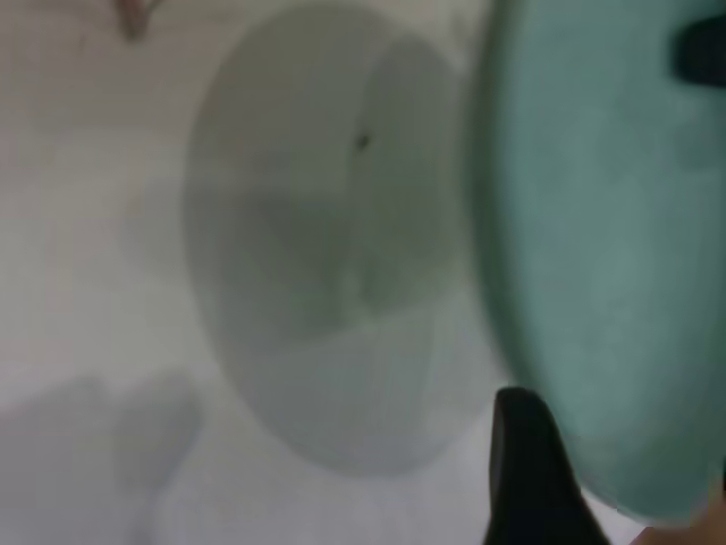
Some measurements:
What is the depth value of the spot at pixel [157, 291]? 9 in, roughly.
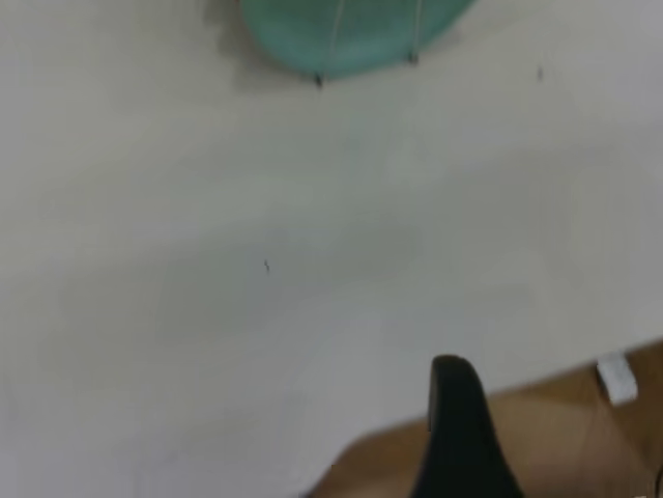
What is the depth value of the spot at pixel [478, 315]? 18 in, roughly.
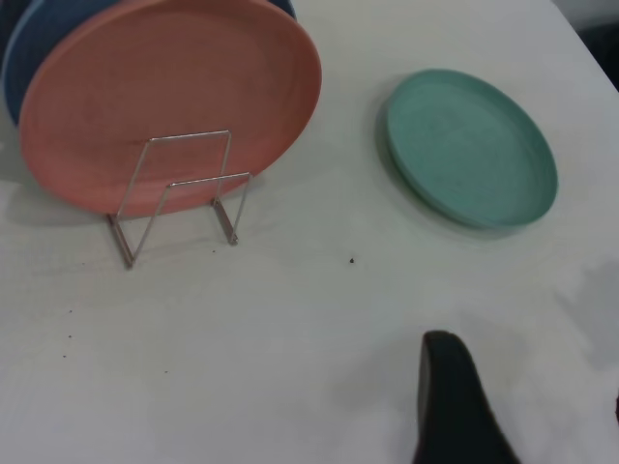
What is the depth value of the spot at pixel [405, 422]? 18 in, roughly.
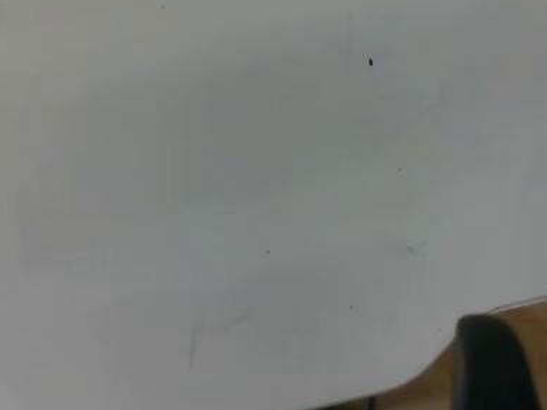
What is the depth value of the spot at pixel [137, 405]? 16 in, roughly.
